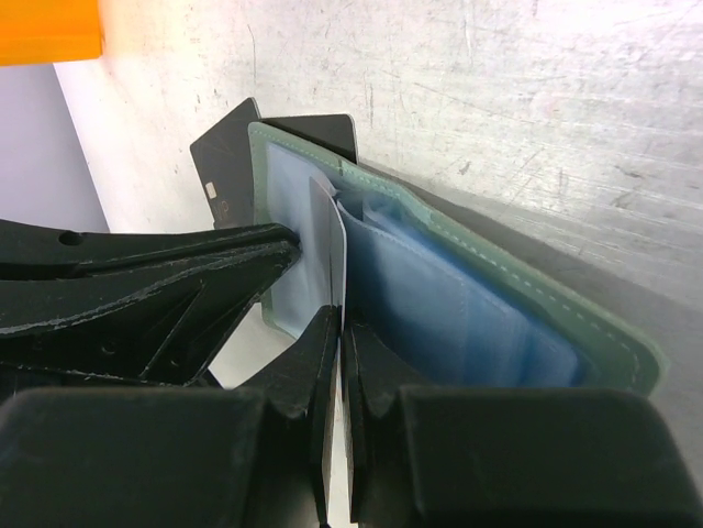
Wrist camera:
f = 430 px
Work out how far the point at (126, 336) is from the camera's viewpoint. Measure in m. 0.167 meters
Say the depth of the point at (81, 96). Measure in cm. 46.9 centimeters
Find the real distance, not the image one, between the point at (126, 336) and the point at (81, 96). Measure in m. 0.423 meters
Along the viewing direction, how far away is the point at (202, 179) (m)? 0.256 meters
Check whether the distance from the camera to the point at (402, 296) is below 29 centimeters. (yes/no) yes
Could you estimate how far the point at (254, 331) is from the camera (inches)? 11.0 inches
